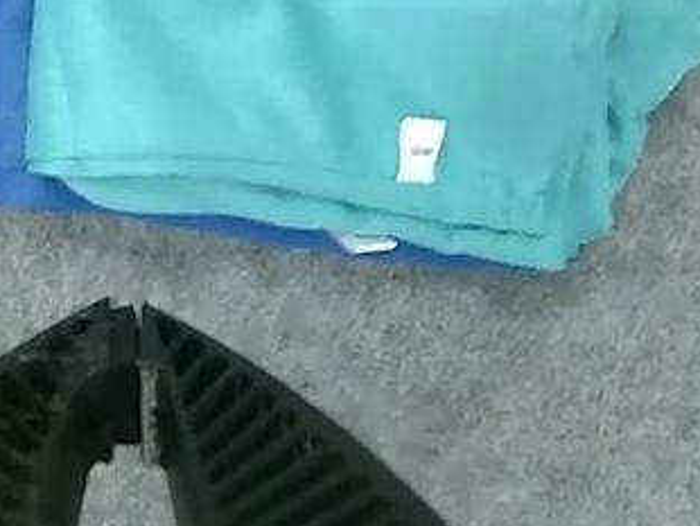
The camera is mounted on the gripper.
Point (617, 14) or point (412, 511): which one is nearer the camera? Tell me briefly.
Going with point (412, 511).
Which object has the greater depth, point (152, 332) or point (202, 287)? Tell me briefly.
Point (202, 287) is further away.
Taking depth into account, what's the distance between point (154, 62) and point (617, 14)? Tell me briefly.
My estimate is 12.4cm.
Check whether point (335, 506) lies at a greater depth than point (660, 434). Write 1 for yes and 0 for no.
0
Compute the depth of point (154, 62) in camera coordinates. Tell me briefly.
Approximately 23.5cm.
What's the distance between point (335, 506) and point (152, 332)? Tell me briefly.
Estimated: 4.0cm.
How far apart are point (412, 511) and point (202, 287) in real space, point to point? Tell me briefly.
20.0cm or so.
